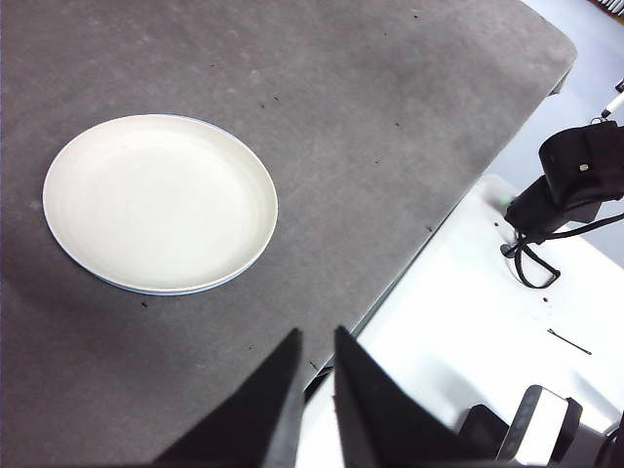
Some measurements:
- distance the surface at (x=526, y=50) and the surface at (x=556, y=309)
Use cm.
- 51.2 centimeters.
- If you measured from the camera, would the surface at (x=342, y=410) or the surface at (x=448, y=413) be closer?
- The surface at (x=342, y=410).
- quick q: the surface at (x=280, y=384) under 4 centimeters from the cam? Return a boolean.
- False
